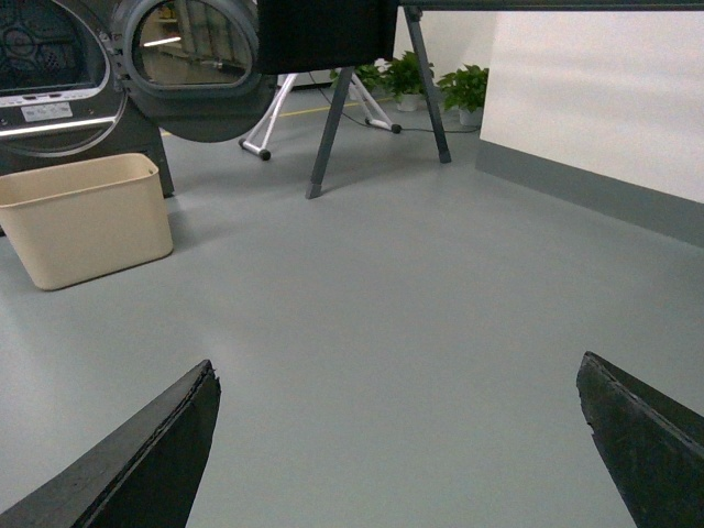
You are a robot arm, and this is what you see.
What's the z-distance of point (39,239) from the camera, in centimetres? 101.4
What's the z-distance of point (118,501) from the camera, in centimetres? 6.5
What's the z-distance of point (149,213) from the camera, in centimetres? 112.6
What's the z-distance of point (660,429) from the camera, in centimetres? 7.5
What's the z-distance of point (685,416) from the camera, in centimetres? 7.7
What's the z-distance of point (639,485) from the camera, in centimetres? 8.1
